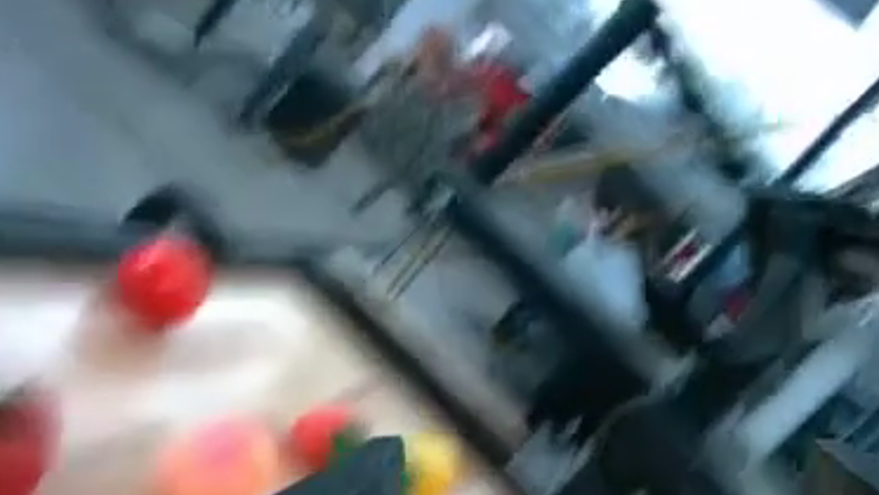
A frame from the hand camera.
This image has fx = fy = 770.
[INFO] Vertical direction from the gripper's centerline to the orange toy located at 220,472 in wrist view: down
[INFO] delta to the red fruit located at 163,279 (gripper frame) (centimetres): left: 25, down: 7, forward: 36
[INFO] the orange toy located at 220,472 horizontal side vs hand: left
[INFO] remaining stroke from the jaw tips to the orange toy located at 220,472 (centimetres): 22
